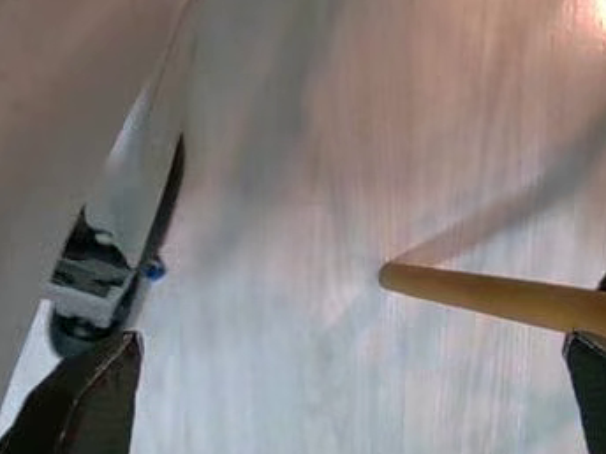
(1) Is it more than 160 mm from the camera to the wooden leg located at (x=548, y=310)?
Solution: yes
(2) Compute the depth of the surface at (x=481, y=62) in camera coordinates.
Solution: 560 mm
(3) the depth at the surface at (x=437, y=421)?
Solution: 646 mm
(4) The surface at (x=108, y=405) or the surface at (x=592, y=62): which one is nearer the camera?
Solution: the surface at (x=108, y=405)
(5) please estimate depth for the surface at (x=229, y=44)
Solution: 515 mm
(6) Does the surface at (x=277, y=67) fall at a range of less than 420 mm from the camera?
Solution: no
